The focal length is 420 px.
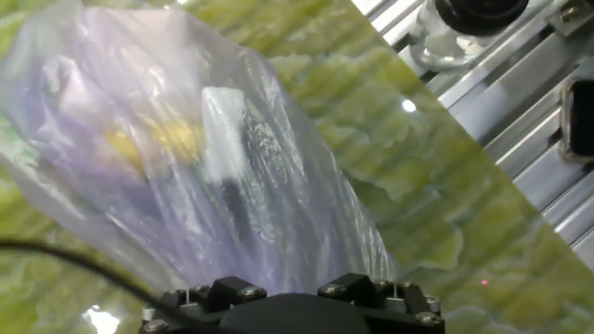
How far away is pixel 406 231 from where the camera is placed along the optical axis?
15.24 inches

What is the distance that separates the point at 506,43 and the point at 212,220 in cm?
32.4

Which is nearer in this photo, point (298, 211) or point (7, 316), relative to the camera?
point (298, 211)

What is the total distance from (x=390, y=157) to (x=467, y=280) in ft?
0.43

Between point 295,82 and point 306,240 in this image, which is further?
point 295,82

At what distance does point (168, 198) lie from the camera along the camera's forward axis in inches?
10.71

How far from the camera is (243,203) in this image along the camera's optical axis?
0.893 ft

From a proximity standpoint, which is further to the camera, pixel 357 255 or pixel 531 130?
pixel 531 130

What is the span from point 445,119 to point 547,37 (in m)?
0.13

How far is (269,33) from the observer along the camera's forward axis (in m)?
0.41

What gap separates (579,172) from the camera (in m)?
0.39

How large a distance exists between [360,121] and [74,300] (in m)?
0.32

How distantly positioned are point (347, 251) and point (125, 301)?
0.23m

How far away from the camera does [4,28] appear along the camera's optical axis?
41.6cm

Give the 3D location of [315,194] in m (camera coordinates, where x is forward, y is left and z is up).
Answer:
(0.281, -0.010, -0.021)

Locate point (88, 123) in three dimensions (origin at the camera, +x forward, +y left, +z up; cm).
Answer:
(29.1, 14.6, 2.7)

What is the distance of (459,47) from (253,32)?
19.0 cm

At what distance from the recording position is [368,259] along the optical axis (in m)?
0.28

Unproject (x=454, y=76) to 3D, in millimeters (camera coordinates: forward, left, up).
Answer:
(401, -147, 82)

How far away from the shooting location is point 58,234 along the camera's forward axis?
398mm

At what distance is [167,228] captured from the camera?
0.27 m
